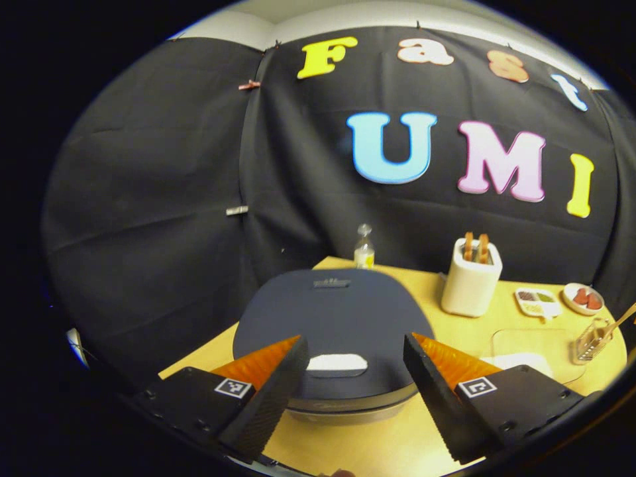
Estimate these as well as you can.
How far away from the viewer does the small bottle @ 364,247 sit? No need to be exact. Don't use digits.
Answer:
Sixty-three centimetres.
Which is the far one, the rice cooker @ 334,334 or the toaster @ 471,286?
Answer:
The toaster.
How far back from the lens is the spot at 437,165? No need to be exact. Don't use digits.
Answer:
Sixty centimetres.
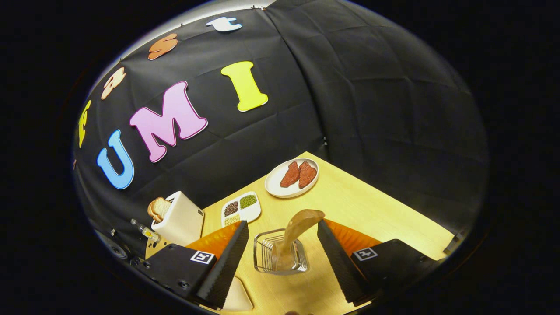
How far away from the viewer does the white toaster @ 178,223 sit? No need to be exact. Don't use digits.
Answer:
Thirty-two centimetres.
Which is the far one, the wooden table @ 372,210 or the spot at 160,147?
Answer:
The spot at 160,147.
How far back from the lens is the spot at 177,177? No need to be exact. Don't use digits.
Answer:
Fifty-three centimetres.
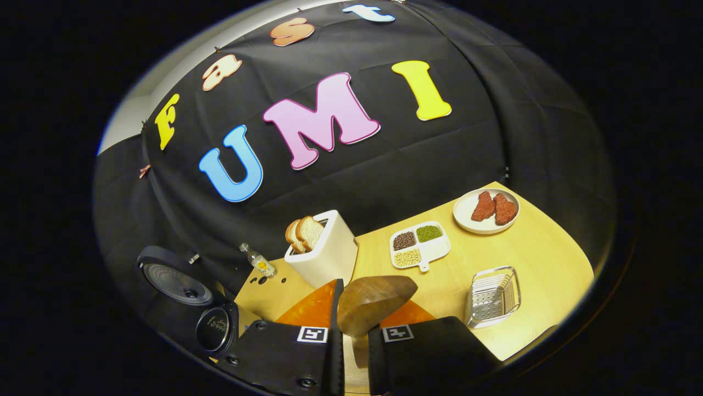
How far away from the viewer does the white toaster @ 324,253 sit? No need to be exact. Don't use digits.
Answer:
Thirty-eight centimetres.
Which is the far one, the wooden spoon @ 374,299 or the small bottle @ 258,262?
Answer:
The small bottle.
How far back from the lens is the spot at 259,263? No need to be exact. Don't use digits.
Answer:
Fifty-six centimetres.
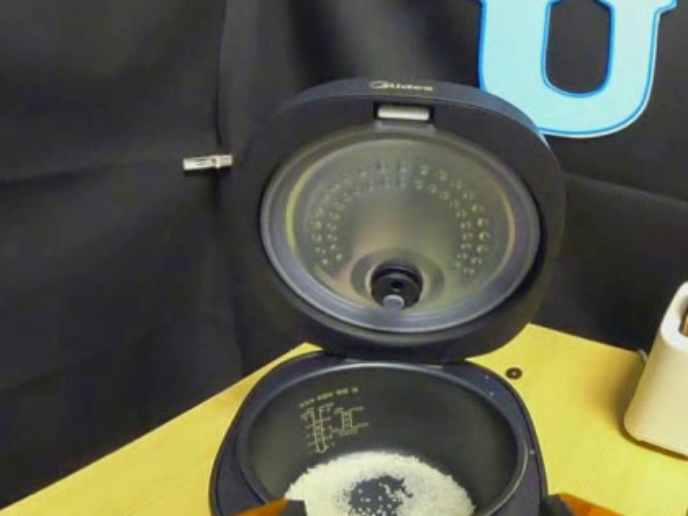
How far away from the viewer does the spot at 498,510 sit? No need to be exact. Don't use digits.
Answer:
Twenty-seven centimetres.
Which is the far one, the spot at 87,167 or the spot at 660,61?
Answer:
The spot at 87,167.
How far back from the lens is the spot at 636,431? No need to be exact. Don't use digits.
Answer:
Fifty centimetres.
